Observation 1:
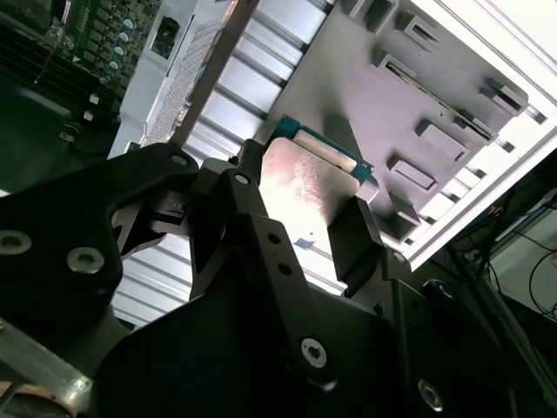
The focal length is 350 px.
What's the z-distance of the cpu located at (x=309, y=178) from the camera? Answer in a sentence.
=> The depth is 147 mm.
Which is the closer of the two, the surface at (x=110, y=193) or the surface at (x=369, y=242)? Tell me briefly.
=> Closer: the surface at (x=110, y=193)
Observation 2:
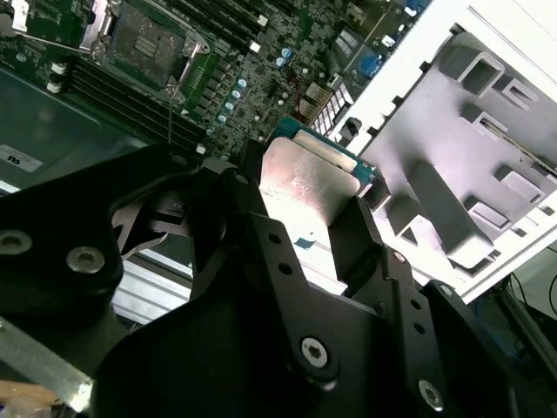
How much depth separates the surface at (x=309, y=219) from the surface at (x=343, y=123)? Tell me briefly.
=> About 39 mm further away.
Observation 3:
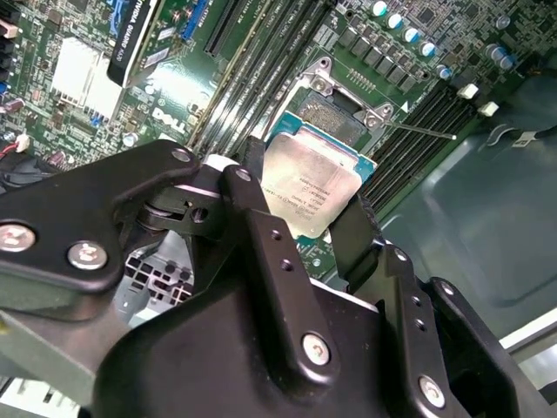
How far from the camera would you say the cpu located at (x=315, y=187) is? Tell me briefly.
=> 150 mm or so.
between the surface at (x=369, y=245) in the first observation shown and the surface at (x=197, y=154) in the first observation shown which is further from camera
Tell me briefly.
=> the surface at (x=197, y=154) in the first observation shown
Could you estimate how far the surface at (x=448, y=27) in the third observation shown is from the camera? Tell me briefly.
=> Looks like 216 mm.
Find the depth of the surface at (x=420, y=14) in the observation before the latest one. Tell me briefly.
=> Roughly 167 mm.
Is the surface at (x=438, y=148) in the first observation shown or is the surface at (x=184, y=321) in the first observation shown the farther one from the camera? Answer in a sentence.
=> The farther one is the surface at (x=438, y=148) in the first observation shown.
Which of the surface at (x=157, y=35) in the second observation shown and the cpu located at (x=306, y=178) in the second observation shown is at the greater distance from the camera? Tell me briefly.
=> the surface at (x=157, y=35) in the second observation shown
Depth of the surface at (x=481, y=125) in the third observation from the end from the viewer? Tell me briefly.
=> Roughly 337 mm.
